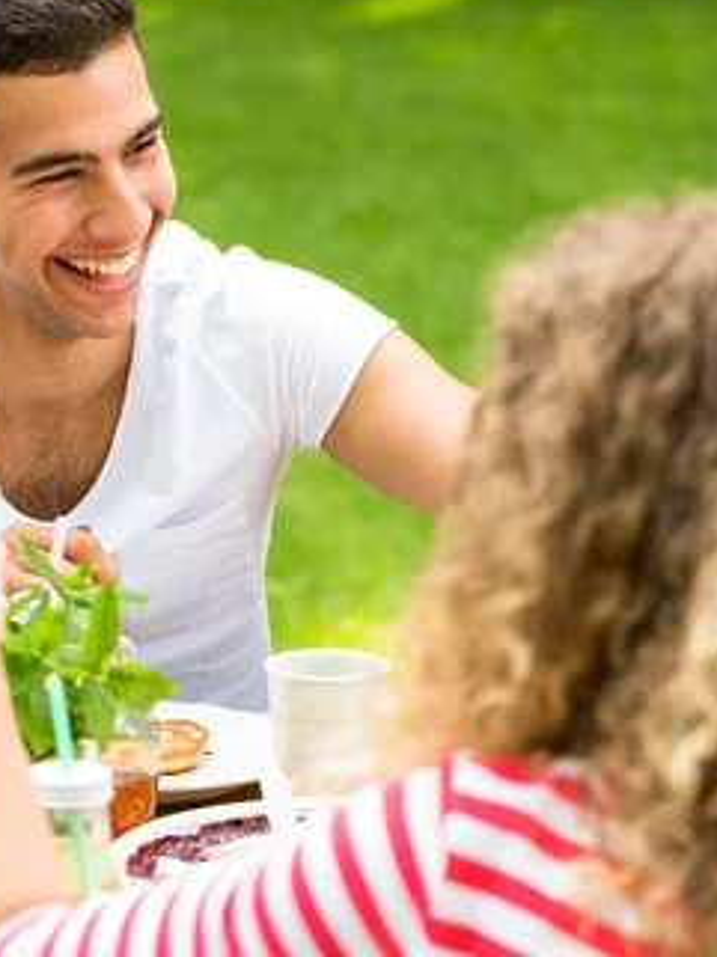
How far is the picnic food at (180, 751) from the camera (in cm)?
315.6
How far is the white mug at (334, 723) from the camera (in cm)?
293.6
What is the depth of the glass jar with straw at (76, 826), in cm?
240.8
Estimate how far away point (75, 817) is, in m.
2.47
